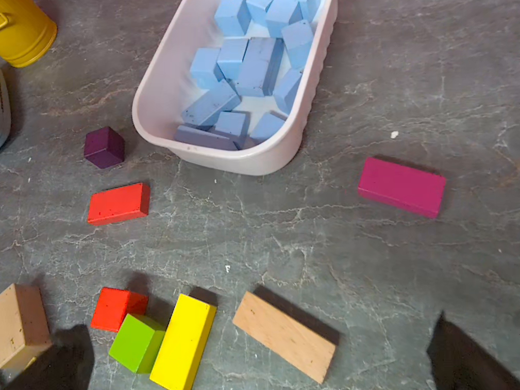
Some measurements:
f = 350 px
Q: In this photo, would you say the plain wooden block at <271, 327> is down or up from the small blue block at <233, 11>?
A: down
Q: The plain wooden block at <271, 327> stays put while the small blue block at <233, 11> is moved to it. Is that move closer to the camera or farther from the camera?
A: closer
